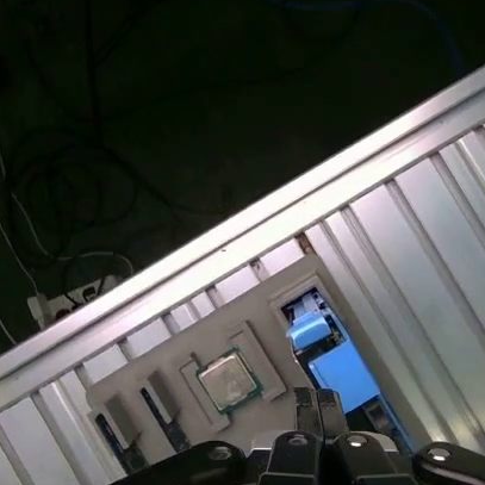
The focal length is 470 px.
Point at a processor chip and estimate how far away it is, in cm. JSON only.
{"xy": [228, 380], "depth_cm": 34.0}
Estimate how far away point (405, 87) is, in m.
1.211
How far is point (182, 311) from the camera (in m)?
0.362
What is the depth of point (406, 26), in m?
1.214
